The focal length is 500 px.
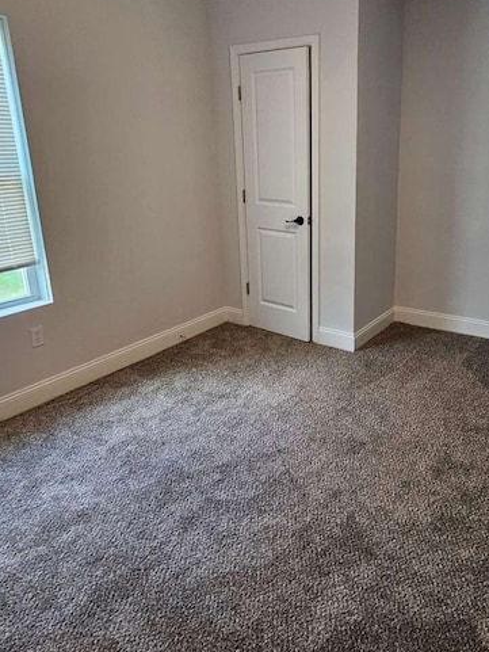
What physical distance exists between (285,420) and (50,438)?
47.4 inches

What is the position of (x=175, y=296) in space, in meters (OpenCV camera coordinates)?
(-0.48, -0.23, 3.80)

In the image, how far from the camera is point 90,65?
2940 mm

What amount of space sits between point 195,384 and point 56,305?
0.93 m

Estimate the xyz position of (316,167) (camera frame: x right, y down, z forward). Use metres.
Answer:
(0.49, -1.06, 3.26)

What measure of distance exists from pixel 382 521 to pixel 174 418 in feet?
4.31

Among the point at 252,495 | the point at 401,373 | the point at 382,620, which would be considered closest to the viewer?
the point at 382,620

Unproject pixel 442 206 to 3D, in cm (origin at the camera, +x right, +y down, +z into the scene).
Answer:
(147, -89, 352)

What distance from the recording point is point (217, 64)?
140 inches

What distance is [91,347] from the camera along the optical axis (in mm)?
3343

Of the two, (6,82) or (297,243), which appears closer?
(6,82)

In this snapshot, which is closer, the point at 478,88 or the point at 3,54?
the point at 3,54

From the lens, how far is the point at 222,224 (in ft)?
13.0

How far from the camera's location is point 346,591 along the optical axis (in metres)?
1.69

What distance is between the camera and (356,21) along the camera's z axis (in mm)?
2813

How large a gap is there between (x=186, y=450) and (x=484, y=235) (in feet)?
8.22

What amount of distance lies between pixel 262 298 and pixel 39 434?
179 cm

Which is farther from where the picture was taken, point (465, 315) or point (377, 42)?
point (465, 315)

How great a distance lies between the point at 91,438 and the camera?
9.07 ft

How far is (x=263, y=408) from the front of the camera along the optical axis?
9.39ft

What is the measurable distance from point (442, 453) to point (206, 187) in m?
2.52

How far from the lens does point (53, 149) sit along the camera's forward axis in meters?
2.89

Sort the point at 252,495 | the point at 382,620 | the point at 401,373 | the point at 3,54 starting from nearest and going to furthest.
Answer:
the point at 382,620 → the point at 252,495 → the point at 3,54 → the point at 401,373
